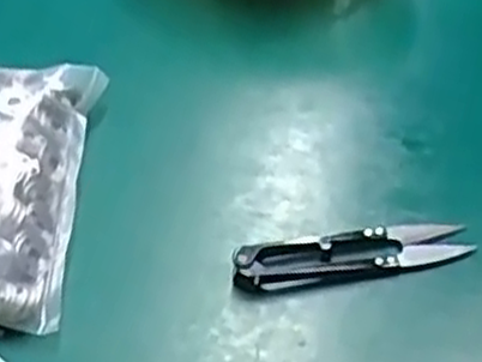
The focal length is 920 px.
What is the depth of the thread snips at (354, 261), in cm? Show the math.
Endpoints: (232, 277), (473, 245)
Physical size ≈ 10.5 cm
Apparent size = √((473 - 232)² + (277 - 245)²) = 243 px
Distance = focal length · physical size / apparent size = 920 · 10.5 / 243 = 39.8 cm
